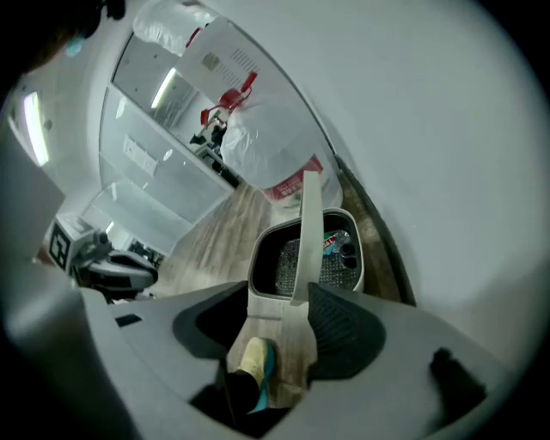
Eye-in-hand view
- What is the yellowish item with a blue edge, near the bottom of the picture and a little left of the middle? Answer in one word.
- Shoe
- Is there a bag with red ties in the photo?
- Yes, there is a whitish plastic bag with red ties near the top of the picture.
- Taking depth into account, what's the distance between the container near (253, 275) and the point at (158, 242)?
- 292.6 centimeters
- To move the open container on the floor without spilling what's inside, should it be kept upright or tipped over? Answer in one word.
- Upright
